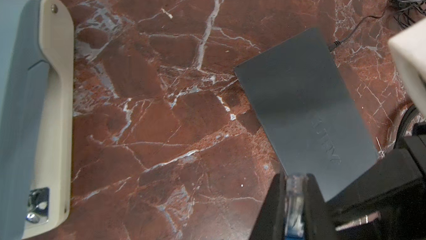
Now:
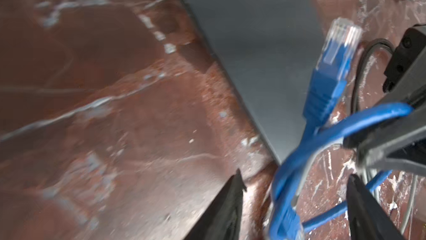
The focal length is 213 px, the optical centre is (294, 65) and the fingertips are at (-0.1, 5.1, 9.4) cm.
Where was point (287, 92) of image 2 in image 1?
[315, 154]
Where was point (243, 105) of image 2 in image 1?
[280, 162]
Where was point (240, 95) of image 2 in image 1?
[277, 155]
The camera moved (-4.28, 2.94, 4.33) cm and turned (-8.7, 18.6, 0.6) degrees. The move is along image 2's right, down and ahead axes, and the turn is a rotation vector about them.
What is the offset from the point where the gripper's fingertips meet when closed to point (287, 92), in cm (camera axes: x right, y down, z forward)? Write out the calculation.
Match in image 1: (315, 154)
Lens distortion: small
With the camera's turn undone = (315, 154) rotated by (8.7, -18.6, -0.6) degrees = (246, 119)
Disparity in x = 246 - 287 = -41 px
Pixels from centre = 246 - 294 = -48 px
Depth = (focal length * move right - pixels from centre * move ahead) / disparity = (213 * (-4.28) - (-48) * 4.33) / (-41) = (-911.64 - (-207.84)) / (-41) = -703.8 / (-41) = 17.2 cm
Right of the camera: about -0.6 cm
Down from the camera: about 2.0 cm
Offset = (right, down, depth) - fingertips = (-0.6, 2.0, 17.2) - (-0.1, 5.1, 9.4) = (-0.5, -3.1, 7.8) cm
Between the fingers? no
